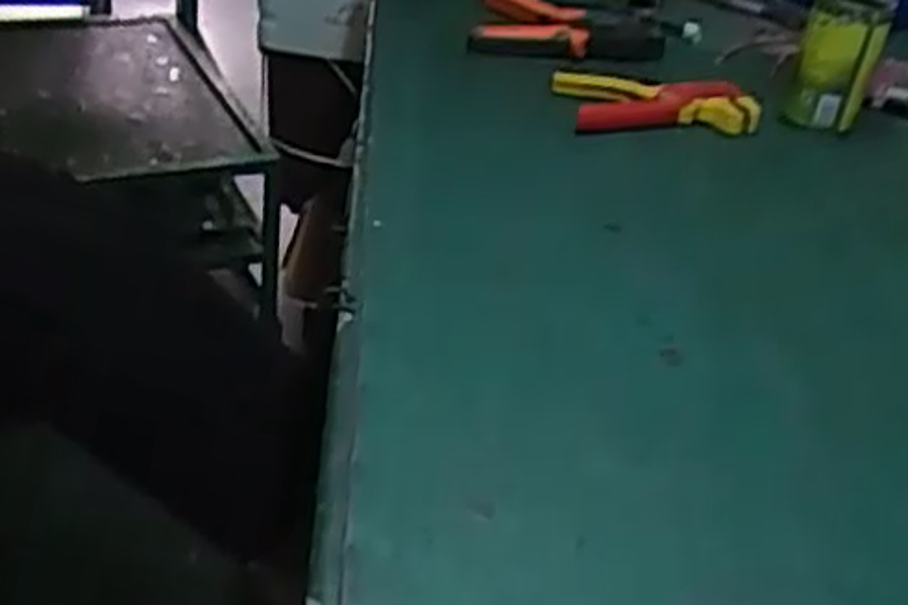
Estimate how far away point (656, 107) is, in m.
0.979
